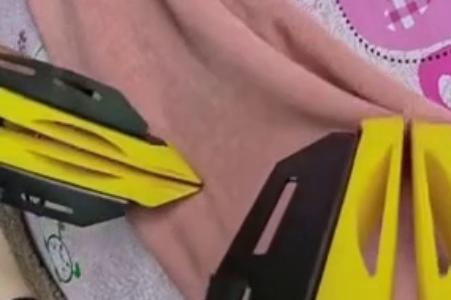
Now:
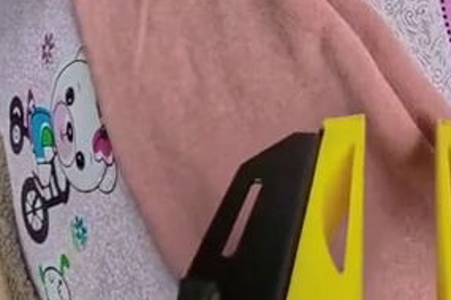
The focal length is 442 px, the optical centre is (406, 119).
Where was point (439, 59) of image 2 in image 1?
out of view
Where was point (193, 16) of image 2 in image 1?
out of view
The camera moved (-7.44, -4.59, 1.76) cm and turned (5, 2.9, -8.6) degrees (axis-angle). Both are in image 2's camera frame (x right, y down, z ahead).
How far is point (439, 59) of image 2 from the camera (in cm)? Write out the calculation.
Match in image 1: out of view, so can't triangulate
Depth by eye ≈ 22.5 cm
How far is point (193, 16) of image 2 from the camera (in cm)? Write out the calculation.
Match in image 1: out of view, so can't triangulate
Depth by eye ≈ 25.4 cm
